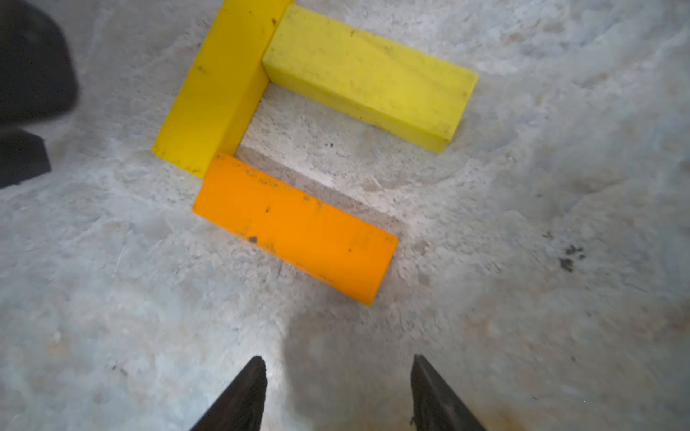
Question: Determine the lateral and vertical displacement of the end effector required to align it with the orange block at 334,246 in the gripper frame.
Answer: Left 0.1 centimetres; up 3.7 centimetres.

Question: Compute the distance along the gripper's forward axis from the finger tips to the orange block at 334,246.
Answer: 2.3 centimetres.

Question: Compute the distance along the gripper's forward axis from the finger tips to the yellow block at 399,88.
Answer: 5.2 centimetres.

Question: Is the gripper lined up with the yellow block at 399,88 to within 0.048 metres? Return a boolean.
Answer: False

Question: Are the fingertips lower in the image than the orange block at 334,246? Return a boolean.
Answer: True.

